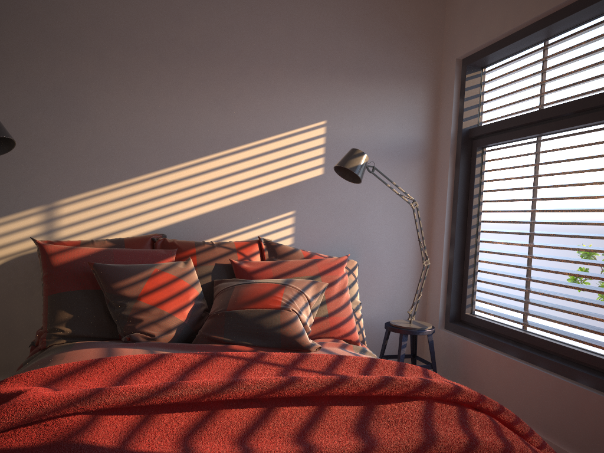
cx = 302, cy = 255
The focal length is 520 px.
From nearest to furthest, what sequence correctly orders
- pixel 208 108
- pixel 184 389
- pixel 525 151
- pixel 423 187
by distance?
pixel 184 389, pixel 525 151, pixel 208 108, pixel 423 187

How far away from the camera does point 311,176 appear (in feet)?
12.1

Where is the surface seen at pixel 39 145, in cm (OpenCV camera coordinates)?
(-161, -67, 321)

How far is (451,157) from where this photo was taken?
12.3 ft

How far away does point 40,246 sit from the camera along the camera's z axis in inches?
110

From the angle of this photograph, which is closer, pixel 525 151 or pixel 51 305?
pixel 51 305

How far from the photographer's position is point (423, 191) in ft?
12.9

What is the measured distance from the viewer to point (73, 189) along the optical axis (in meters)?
3.28

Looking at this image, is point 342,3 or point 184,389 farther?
point 342,3

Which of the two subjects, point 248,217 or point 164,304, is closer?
point 164,304

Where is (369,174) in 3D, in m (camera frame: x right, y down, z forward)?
(0.49, -0.59, 3.79)

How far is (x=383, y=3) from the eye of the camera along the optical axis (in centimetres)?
372

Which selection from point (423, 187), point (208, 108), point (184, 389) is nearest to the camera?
point (184, 389)

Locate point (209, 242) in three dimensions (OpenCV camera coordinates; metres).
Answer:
(-0.58, -0.08, 3.31)

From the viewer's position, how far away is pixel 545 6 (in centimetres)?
285

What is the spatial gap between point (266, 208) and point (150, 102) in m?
1.01

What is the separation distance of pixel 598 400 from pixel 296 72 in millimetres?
2668

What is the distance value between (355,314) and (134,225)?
1541 mm

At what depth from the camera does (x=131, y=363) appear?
6.11 feet

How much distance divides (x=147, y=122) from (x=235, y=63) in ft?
2.32

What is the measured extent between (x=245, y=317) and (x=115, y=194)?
1.39m

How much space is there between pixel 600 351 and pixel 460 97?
1978 mm

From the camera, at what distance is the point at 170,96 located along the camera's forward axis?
3.39 meters
